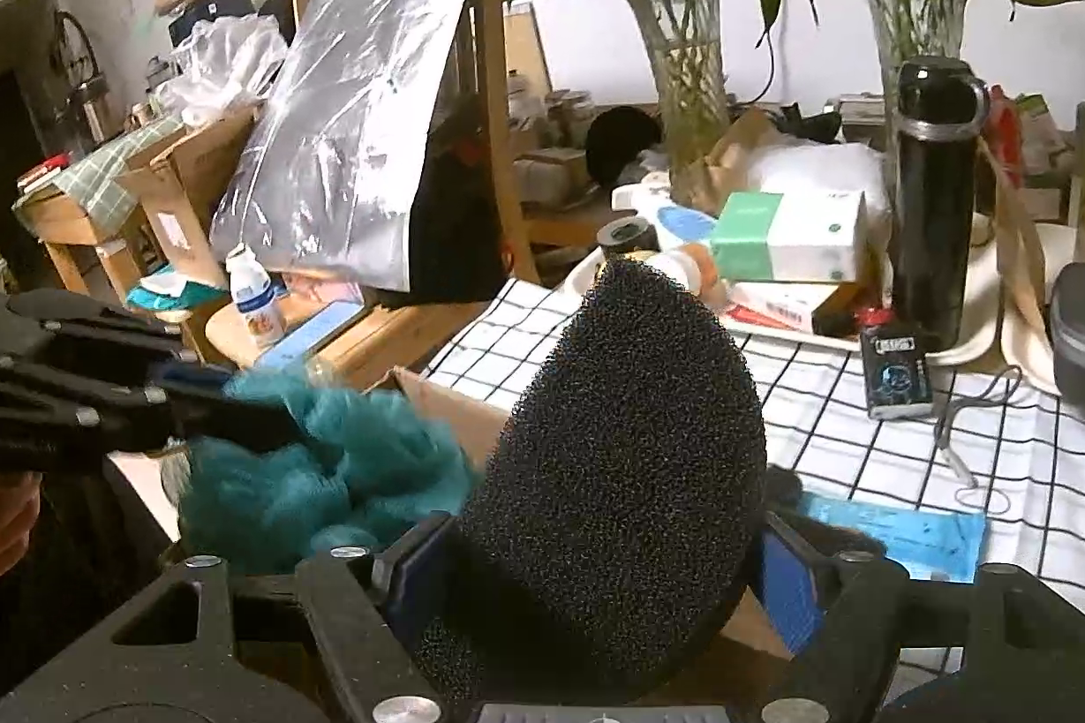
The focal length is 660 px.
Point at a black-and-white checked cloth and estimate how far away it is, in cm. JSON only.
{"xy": [1055, 504], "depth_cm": 36.1}
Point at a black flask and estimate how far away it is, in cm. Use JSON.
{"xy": [936, 195], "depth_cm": 44.0}
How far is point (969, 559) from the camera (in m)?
0.346
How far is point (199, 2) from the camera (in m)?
1.469
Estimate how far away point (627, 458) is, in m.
0.120
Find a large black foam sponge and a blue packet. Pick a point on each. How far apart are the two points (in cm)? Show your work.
Large black foam sponge: at (631, 451), depth ≈ 12.0 cm
Blue packet: at (905, 530), depth ≈ 37.1 cm
Offset in the image plane ≈ 20.0 cm
Depth offset = 37.1 - 12.0 = 25.1 cm
Distance = sqrt(offset in the image plane^2 + depth offset^2) = sqrt(20.0^2 + 25.1^2) = 32.1 cm
